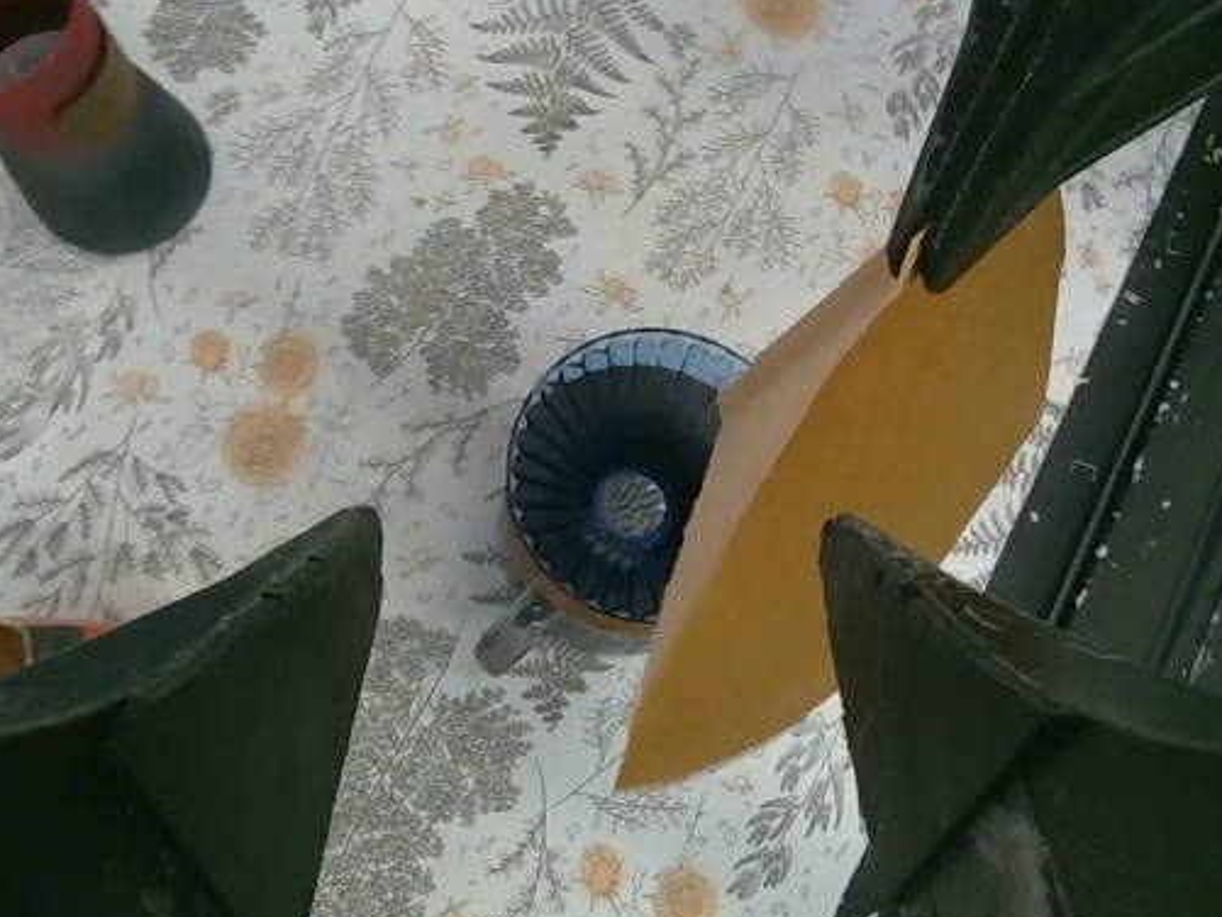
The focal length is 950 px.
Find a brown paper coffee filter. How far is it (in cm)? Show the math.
Location: (893, 403)
Edge pixels: (635, 717), (1060, 202)
Apparent size = √((1060 - 635)² + (717 - 202)²) = 668 px
Physical size ≈ 12.2 cm
Depth = focal length · physical size / apparent size = 950 · 12.2 / 668 = 17.4 cm
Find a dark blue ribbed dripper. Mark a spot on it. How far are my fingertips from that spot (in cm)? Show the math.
Where the fingertips would meet: pixel (596, 537), depth ≈ 14.9 cm
Dark blue ribbed dripper: pixel (618, 428), depth ≈ 35.4 cm
Forward = object depth - fingertip depth = 35.4 - 14.9 = 20.5 cm
Right of the fingertips ≈ 0.6 cm
Down from the fingertips ≈ -1.4 cm
Distance = √(forward² + right² + down²) = √(20.5² + 0.6² + (-1.4)²) = 20.6 cm
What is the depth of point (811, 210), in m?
0.503
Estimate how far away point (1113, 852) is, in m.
0.064
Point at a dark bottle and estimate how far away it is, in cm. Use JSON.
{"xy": [1, 45], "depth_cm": 38.6}
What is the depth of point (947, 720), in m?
0.095
